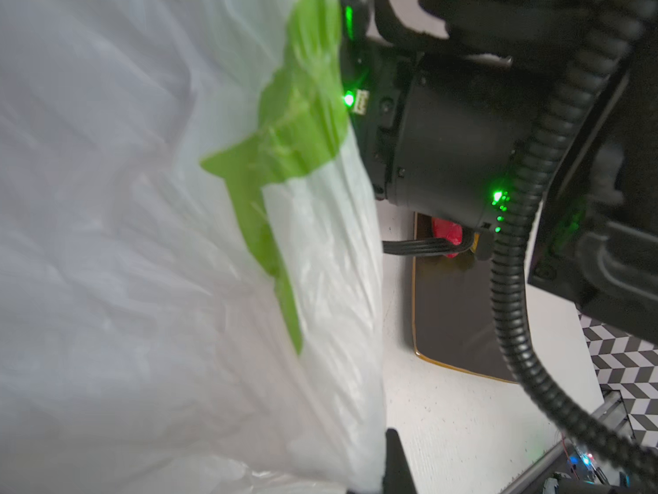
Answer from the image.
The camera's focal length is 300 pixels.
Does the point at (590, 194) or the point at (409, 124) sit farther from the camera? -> Comparing how far the point at (590, 194) and the point at (409, 124) are from the camera, the farther is the point at (409, 124).
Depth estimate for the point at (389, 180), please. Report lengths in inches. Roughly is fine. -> The camera's distance to the point at (389, 180) comes out to 4 inches.
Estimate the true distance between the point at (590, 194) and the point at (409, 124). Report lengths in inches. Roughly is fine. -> The estimated distance from the point at (409, 124) to the point at (590, 194) is 2 inches.
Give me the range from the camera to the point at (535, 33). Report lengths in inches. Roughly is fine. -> The picture puts the point at (535, 33) at a depth of 3 inches.
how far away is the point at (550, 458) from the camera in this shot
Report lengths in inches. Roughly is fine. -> Measured from the camera, the point at (550, 458) is 12 inches away.
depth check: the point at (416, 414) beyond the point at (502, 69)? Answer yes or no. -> Yes
